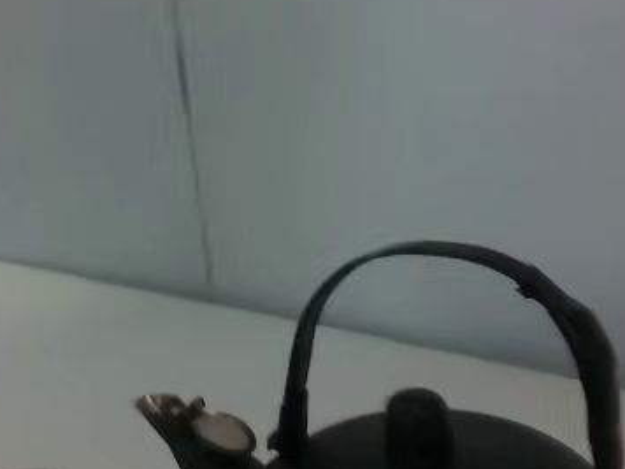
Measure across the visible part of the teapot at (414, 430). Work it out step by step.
Real span ≈ 16.7 cm
Edges: (157, 430), (620, 430)
Span in pixels = 620 - 157 = 463 px
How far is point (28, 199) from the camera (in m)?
0.986
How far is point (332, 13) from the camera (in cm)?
68.5
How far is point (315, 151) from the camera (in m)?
0.726
